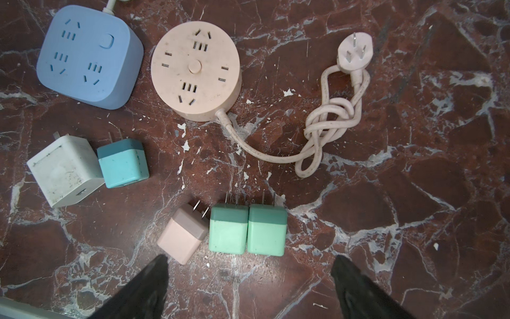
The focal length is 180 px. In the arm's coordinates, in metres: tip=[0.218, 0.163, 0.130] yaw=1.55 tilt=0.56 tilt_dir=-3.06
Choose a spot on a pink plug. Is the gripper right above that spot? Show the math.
Pink plug: at (183, 237)
Where the gripper would land: (252, 219)
Gap right in the image ≈ -0.073 m
Gap up in the image ≈ -0.018 m
Image right, in the arm's axes = (cos(yaw), sin(yaw)) = (cos(1.55), sin(1.55)) = (0.021, 1.000)
Image up, in the arm's axes = (-sin(yaw), cos(yaw)) = (-1.000, 0.021)
Move = gap right × image right + gap up × image up = -0.073 × (0.021, 1.000) + (-0.018) × (-1.000, 0.021) = (0.016, -0.073) m
Target = tip + move = (0.218, 0.163) + (0.016, -0.073) = (0.234, 0.090) m
Length of the move = √(0.016² + (-0.073)²) = 0.075 m
Lined up (within 0.02 m)? 0.075 ≥ 0.02, so no
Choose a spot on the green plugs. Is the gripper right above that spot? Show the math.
Green plugs: at (247, 234)
Where the gripper would land: (252, 219)
Gap right in the image ≈ -0.005 m
Gap up in the image ≈ -0.017 m
Image right, in the arm's axes = (cos(yaw), sin(yaw)) = (cos(1.55), sin(1.55)) = (0.021, 1.000)
Image up, in the arm's axes = (-sin(yaw), cos(yaw)) = (-1.000, 0.021)
Move = gap right × image right + gap up × image up = -0.005 × (0.021, 1.000) + (-0.017) × (-1.000, 0.021) = (0.017, -0.005) m
Target = tip + move = (0.218, 0.163) + (0.017, -0.005) = (0.235, 0.158) m
Length of the move = √(0.017² + (-0.005)²) = 0.018 m
Lined up (within 0.02 m)? 0.018 < 0.02, so yes
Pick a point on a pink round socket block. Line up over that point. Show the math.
Pink round socket block: at (194, 64)
Where the gripper would land: (252, 219)
Gap right in the image ≈ -0.062 m
Gap up in the image ≈ 0.159 m
Image right, in the arm's axes = (cos(yaw), sin(yaw)) = (cos(1.55), sin(1.55)) = (0.021, 1.000)
Image up, in the arm's axes = (-sin(yaw), cos(yaw)) = (-1.000, 0.021)
Move = gap right × image right + gap up × image up = -0.062 × (0.021, 1.000) + 0.159 × (-1.000, 0.021) = (-0.160, -0.059) m
Target = tip + move = (0.218, 0.163) + (-0.160, -0.059) = (0.058, 0.104) m
Length of the move = √((-0.160)² + (-0.059)²) = 0.171 m
Lined up already (within 0.02 m)? 0.171 ≥ 0.02, so no
